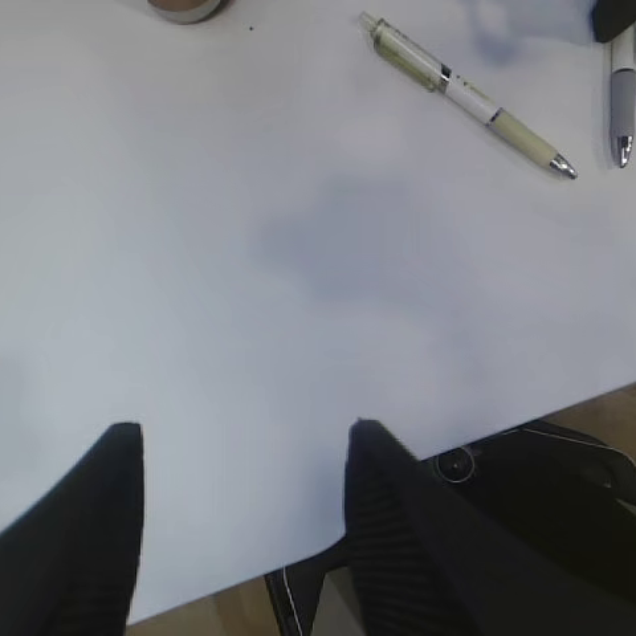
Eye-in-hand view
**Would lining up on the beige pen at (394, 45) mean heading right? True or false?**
true

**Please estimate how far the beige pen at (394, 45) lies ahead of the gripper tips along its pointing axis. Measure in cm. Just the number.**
28.6

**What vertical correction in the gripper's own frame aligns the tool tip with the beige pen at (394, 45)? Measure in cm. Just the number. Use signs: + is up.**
7.2

